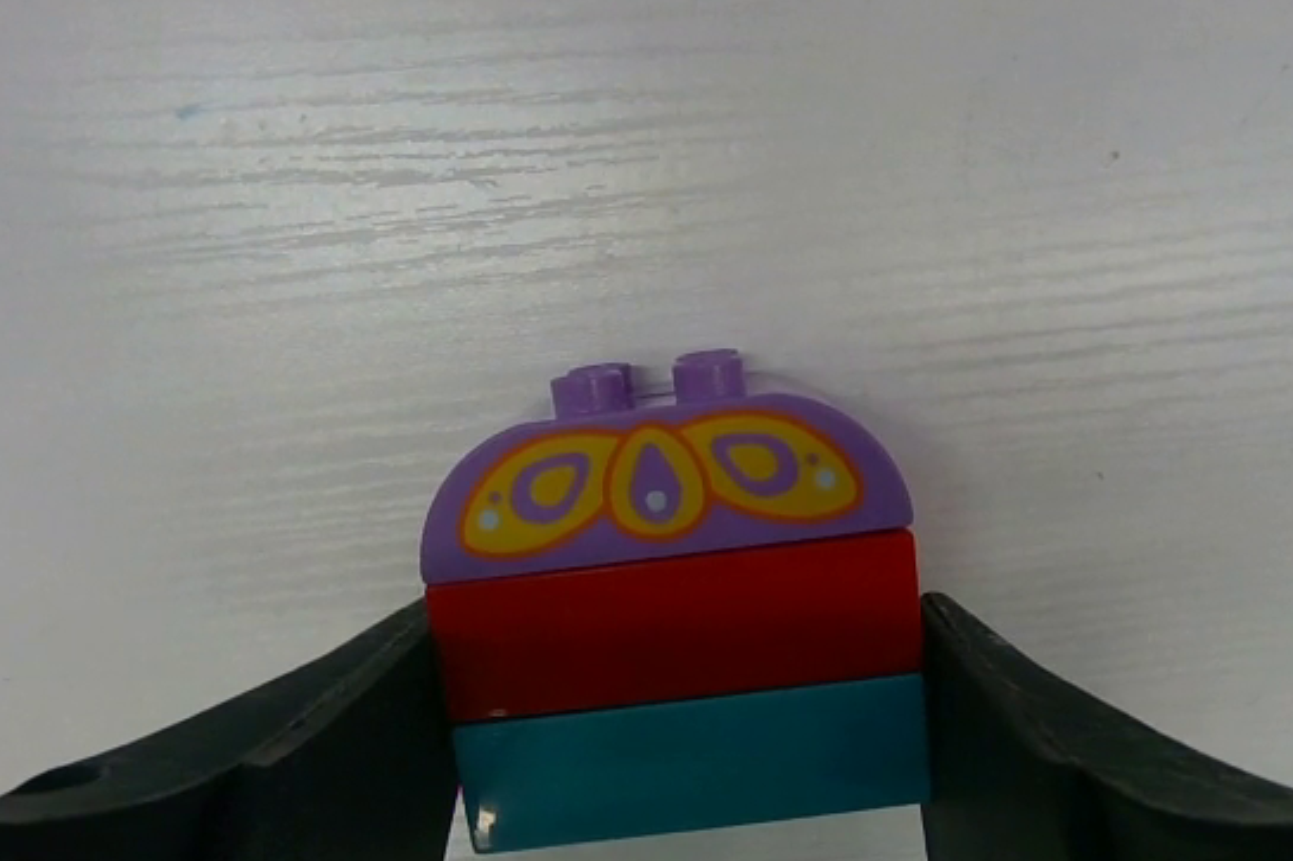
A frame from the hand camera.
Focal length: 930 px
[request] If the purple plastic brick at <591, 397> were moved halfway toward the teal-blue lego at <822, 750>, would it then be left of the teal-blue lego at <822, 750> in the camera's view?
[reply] yes
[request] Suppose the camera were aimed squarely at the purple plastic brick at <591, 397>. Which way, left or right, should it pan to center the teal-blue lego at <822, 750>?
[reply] right
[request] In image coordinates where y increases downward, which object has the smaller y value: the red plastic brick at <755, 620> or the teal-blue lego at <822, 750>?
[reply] the red plastic brick
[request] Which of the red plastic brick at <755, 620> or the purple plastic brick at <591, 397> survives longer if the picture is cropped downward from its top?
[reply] the red plastic brick
